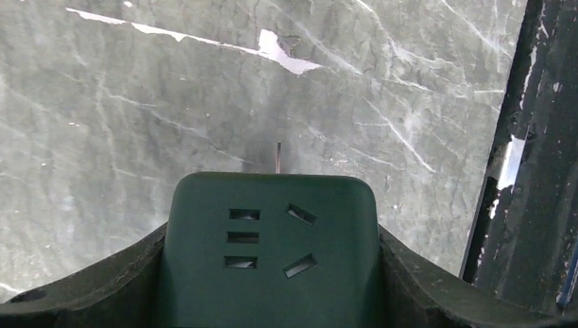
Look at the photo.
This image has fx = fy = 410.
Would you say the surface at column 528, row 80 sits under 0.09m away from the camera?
No

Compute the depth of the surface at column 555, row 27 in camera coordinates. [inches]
8.5in

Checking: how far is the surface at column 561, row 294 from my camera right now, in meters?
0.235m

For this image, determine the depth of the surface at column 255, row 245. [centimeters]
9.9cm

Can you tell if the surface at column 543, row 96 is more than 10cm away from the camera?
Yes

